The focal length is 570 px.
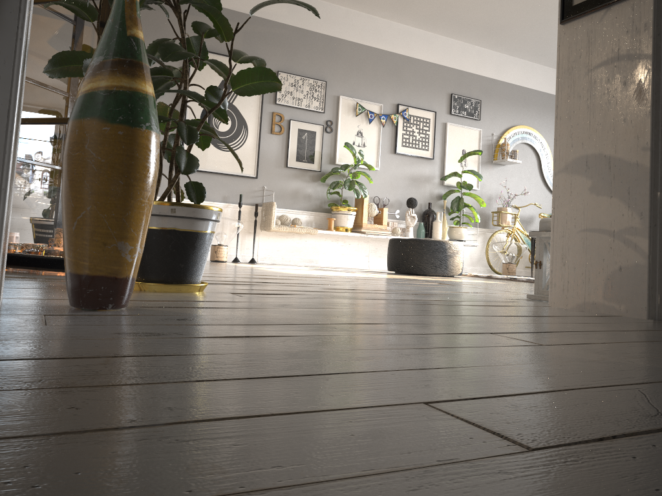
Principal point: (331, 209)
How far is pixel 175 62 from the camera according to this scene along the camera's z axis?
5672 mm

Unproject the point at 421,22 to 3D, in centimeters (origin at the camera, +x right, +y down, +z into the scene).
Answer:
(110, -225, 692)

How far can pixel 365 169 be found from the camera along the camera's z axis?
21.9ft

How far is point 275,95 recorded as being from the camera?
6.17 m

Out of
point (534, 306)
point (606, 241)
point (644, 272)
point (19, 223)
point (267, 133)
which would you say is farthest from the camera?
point (267, 133)

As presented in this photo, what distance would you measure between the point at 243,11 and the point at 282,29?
0.46m

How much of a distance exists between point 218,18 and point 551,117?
7178mm

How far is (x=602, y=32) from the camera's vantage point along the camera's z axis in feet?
7.31

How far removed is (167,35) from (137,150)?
4773 mm

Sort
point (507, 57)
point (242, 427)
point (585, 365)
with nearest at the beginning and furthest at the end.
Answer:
1. point (242, 427)
2. point (585, 365)
3. point (507, 57)

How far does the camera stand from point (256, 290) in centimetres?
222

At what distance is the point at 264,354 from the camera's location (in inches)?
34.7

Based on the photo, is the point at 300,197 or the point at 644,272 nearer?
the point at 644,272

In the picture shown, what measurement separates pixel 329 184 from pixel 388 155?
0.89m

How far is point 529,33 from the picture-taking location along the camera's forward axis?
7.03 meters

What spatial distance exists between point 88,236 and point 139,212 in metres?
0.12

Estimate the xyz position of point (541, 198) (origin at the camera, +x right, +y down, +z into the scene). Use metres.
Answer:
(2.95, -0.15, 8.03)

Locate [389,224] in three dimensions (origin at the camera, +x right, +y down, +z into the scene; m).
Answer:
(0.68, 0.18, 6.68)

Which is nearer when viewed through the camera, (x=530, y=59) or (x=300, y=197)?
(x=300, y=197)

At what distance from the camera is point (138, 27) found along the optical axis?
4.51ft

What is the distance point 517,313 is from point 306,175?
4.56 m

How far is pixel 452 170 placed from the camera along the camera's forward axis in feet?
23.8
